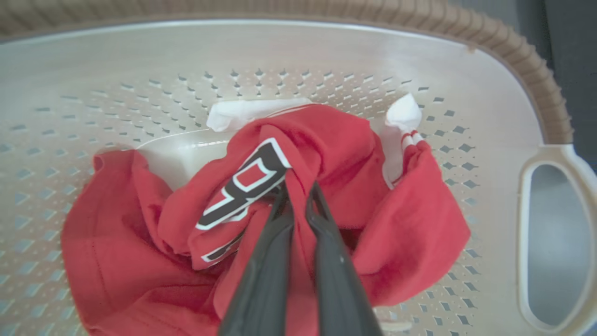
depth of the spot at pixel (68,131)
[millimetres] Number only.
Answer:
132
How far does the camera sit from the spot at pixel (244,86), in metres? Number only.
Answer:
0.16
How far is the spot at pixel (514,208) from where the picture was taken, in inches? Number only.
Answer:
5
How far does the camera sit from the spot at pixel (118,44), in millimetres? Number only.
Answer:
97
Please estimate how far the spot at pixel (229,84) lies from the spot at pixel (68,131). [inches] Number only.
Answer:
4
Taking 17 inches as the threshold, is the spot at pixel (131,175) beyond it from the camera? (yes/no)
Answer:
No.
